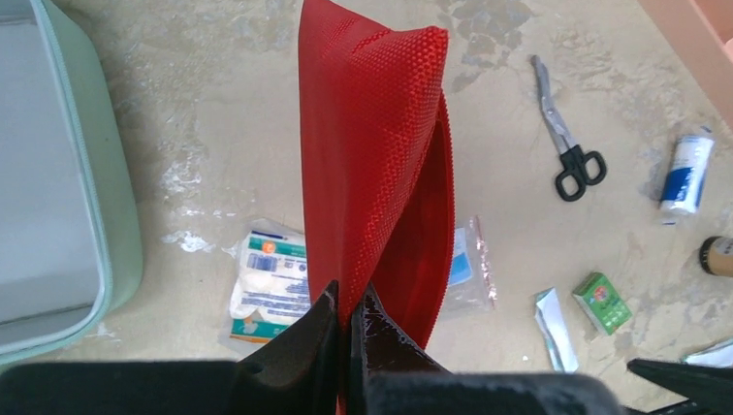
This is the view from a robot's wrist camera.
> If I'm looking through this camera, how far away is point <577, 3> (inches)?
16.3 in.
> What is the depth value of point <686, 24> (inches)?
16.3 in.
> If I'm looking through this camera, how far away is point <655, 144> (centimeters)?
44.2 cm.
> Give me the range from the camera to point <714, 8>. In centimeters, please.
40.9 cm.
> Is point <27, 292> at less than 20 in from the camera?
Yes.
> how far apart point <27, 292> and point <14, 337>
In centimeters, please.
6.2 cm.
